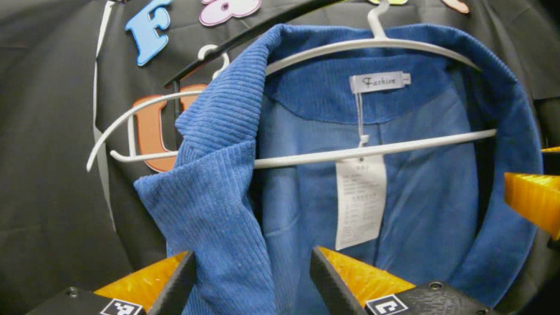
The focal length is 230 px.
(1) Estimate depth: the spot at (286, 126). Roughly is fine.
Solution: 166 mm
(2) What distance is the spot at (228, 16) from the camera at? Roughly is fine.
Solution: 588 mm
(3) What distance separates the spot at (120, 269) from the camera? Roughly is fine.
Solution: 599 mm
(4) How far is the spot at (448, 129) from me, looking through this camera? Roughly is fine.
Solution: 142 mm
